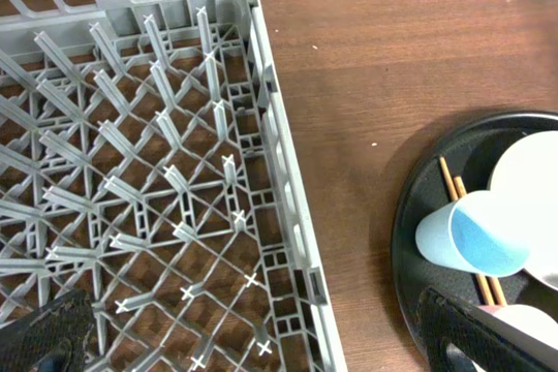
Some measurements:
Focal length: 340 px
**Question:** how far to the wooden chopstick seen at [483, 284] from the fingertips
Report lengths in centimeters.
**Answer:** 37.4cm

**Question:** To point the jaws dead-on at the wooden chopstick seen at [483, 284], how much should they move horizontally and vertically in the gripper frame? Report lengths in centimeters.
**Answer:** right 24.8cm, then down 18.5cm

